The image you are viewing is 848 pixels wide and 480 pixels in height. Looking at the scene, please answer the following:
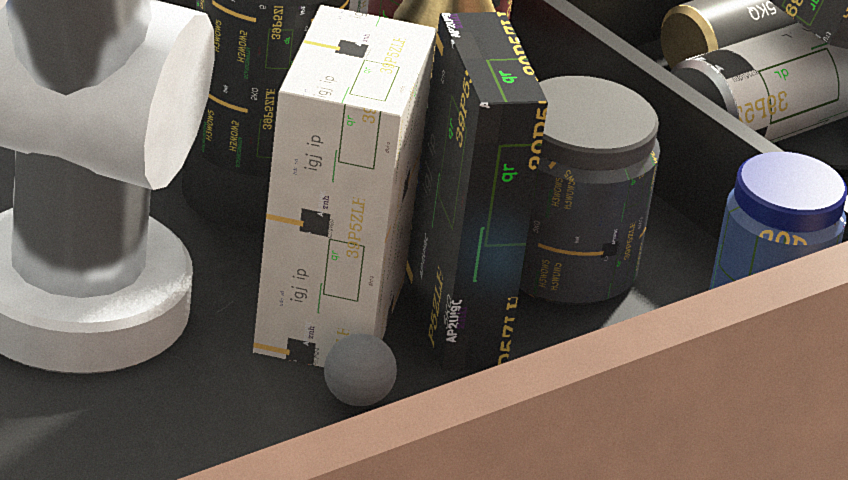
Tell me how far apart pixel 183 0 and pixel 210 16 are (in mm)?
118

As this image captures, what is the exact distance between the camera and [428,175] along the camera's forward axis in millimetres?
1760

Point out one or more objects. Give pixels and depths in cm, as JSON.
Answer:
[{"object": "jar", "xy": [590, 191], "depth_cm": 176.3}]

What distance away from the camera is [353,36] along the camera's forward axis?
1.700 m

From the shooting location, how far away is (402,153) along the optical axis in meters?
1.679

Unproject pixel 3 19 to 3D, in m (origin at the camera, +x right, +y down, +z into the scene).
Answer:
(-0.220, -0.115, 1.634)

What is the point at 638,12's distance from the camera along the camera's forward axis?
204.4cm

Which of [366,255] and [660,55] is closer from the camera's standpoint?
[366,255]

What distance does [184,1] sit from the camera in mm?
1891

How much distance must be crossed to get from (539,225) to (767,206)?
0.159m

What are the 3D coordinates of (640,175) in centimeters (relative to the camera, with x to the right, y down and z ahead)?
(12.3, -3.7, 177.2)

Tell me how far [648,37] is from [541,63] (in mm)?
120

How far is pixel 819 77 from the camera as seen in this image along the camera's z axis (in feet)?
6.346

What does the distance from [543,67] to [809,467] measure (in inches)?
32.07

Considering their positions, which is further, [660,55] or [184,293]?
[660,55]

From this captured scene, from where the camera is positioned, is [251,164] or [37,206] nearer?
[37,206]

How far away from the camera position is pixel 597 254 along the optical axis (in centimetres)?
179.0

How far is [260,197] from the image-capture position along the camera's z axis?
182.6cm
